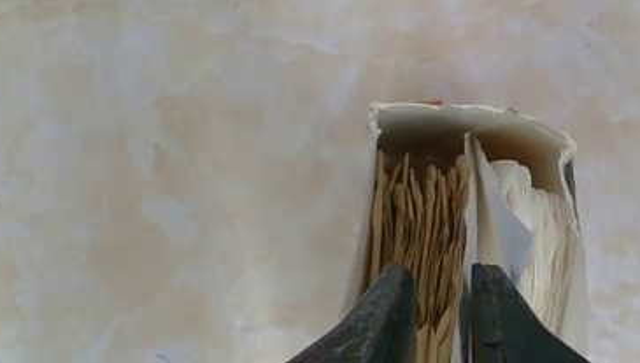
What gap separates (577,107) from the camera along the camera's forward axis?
0.311 m

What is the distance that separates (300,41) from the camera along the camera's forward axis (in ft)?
1.063

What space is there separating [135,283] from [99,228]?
0.027 meters

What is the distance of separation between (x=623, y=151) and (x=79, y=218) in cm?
22.7

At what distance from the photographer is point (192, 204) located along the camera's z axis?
0.326m

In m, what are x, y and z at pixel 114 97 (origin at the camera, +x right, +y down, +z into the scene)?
(-0.082, -0.035, 0.331)

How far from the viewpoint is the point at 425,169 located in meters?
0.200

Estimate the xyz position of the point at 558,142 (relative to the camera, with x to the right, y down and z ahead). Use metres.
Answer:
(0.061, -0.010, 0.188)

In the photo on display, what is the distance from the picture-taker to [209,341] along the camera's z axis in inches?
12.74

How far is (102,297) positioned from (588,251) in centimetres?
20.1

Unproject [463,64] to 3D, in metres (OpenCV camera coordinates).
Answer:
(0.061, -0.050, 0.317)

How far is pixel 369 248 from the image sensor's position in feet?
0.673

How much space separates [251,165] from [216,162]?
0.047 feet

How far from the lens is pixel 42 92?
0.334 meters

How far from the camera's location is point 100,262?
12.96 inches

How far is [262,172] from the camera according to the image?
32.4 cm

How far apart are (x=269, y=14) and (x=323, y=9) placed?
23 mm
